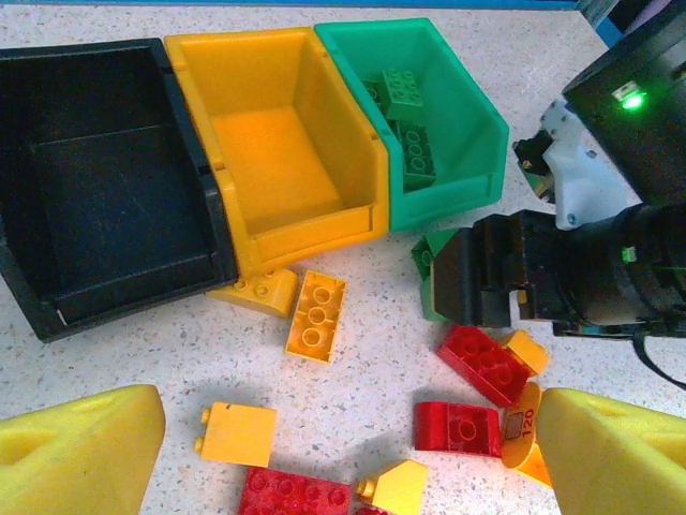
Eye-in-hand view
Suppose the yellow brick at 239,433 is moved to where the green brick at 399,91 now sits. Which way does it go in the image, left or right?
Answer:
Right.
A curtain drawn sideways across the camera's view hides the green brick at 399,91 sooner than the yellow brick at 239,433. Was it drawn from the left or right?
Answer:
Right.
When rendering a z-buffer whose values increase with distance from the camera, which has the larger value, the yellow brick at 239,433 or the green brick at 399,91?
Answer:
The green brick.
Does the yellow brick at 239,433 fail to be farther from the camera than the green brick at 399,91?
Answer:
Yes.
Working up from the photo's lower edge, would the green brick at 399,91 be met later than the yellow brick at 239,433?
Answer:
Yes.
